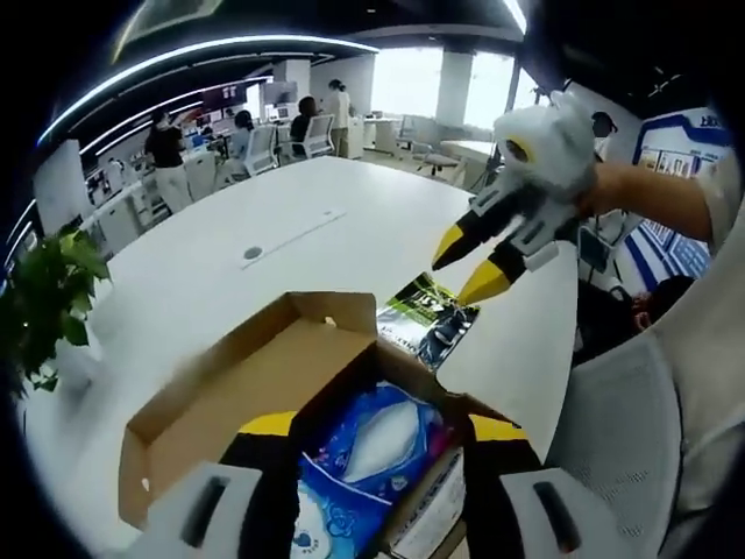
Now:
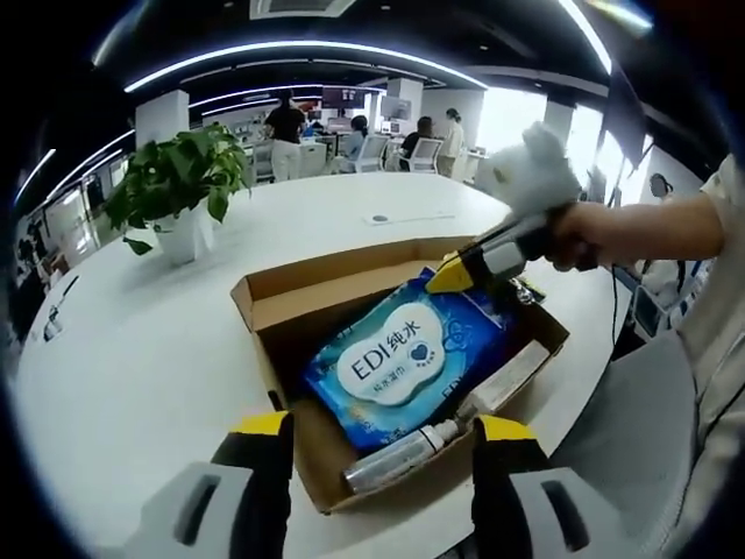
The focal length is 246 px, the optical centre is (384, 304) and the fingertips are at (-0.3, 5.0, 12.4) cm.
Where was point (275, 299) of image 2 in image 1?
[165, 437]
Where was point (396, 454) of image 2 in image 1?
out of view
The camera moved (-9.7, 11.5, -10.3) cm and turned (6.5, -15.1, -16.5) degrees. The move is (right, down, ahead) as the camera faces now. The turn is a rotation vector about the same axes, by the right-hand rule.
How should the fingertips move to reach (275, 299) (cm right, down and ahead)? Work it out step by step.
In image 1: (165, 437)
Lens distortion: too large to triangulate
Depth by eye ≈ 30.0 cm
Right of the camera ≈ -14.3 cm
Down from the camera ≈ -0.6 cm
From the fingertips = (right, down, depth) - fingertips = (-14.3, -0.6, 30.0) - (-0.3, 5.0, 12.4) = (-14.0, -5.6, 17.6) cm
Between the fingers? no
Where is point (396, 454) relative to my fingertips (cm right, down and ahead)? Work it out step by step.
In image 1: out of view, so can't triangulate
Depth by eye ≈ 17.8 cm
Right of the camera ≈ 1.0 cm
Down from the camera ≈ 12.6 cm
From the fingertips = (right, down, depth) - fingertips = (1.0, 12.6, 17.8) - (-0.3, 5.0, 12.4) = (1.3, 7.6, 5.4) cm
Between the fingers? no
